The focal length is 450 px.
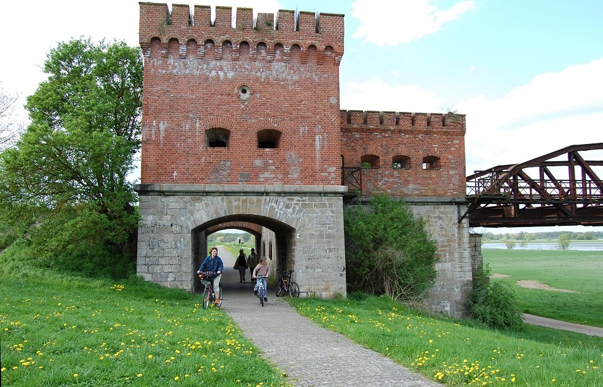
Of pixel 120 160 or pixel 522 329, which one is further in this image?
pixel 522 329

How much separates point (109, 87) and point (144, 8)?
9.76 feet

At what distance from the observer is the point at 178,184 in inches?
524

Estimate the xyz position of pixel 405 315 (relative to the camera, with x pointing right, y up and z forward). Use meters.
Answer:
(2.76, -3.25, 11.91)

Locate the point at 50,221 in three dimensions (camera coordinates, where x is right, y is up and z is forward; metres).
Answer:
(-7.31, -0.81, 13.00)

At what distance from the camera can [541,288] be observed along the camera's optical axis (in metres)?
35.2

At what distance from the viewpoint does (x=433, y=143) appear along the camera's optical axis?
57.1 ft

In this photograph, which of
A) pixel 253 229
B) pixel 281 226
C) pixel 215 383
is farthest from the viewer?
pixel 253 229

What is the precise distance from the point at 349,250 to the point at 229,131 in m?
5.79

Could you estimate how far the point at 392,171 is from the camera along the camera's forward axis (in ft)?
55.7

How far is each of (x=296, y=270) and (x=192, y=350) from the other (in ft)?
23.8

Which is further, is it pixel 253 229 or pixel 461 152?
pixel 253 229

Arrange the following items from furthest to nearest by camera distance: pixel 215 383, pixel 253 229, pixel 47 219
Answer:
pixel 253 229
pixel 47 219
pixel 215 383

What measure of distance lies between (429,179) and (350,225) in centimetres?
413

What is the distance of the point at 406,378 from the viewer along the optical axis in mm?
5883

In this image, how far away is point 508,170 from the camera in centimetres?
1639

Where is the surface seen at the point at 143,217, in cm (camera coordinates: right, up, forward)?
(-461, -70, 1305)

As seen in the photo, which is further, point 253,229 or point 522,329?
point 253,229

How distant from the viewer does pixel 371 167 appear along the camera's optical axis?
670 inches

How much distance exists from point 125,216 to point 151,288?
2.34 meters

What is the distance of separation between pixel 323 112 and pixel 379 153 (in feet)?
12.2

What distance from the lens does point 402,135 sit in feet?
56.7

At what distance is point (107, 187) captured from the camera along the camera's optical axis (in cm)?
1352
